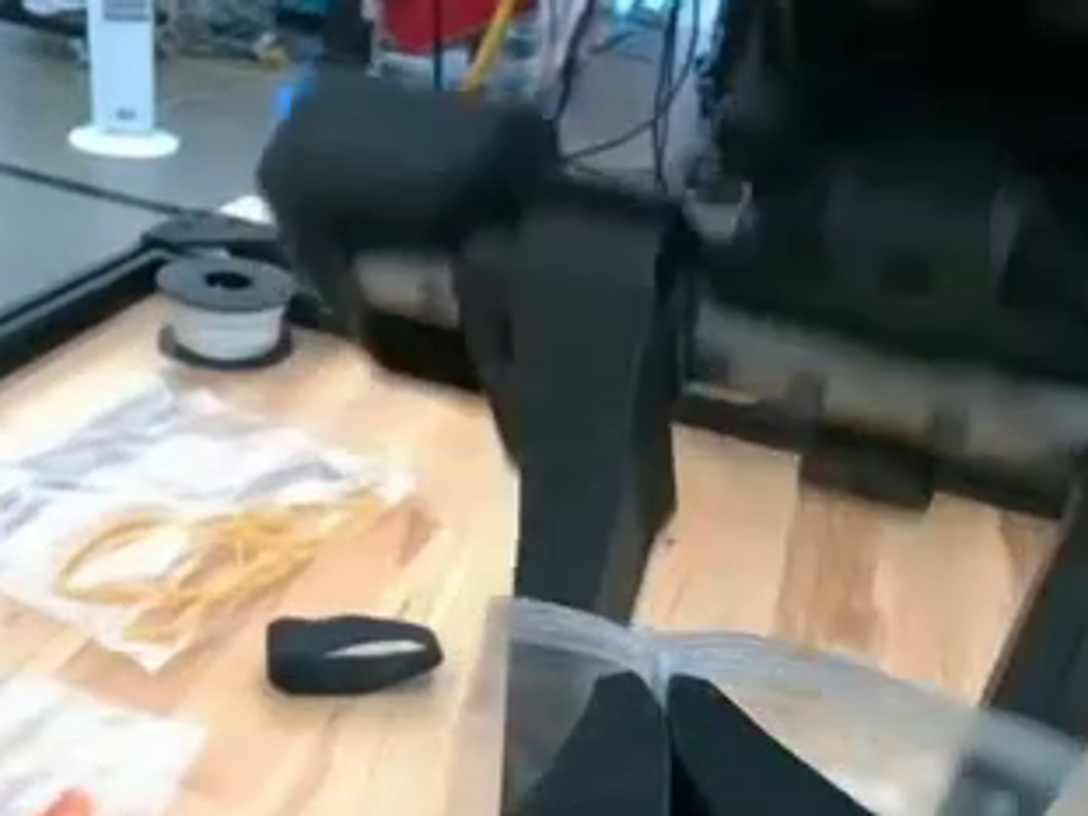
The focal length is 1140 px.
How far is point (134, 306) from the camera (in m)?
0.602
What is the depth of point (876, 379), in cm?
15.7
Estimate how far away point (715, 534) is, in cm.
49.7
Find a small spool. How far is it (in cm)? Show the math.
Pixel: (229, 295)
Edges: (169, 315), (285, 315)
Size in the image = 285 - 169 = 116 px
Physical size ≈ 5.6 cm
Distance = focal length × physical size / size in the image = 1140 × 5.6 / 116 = 55.0 cm
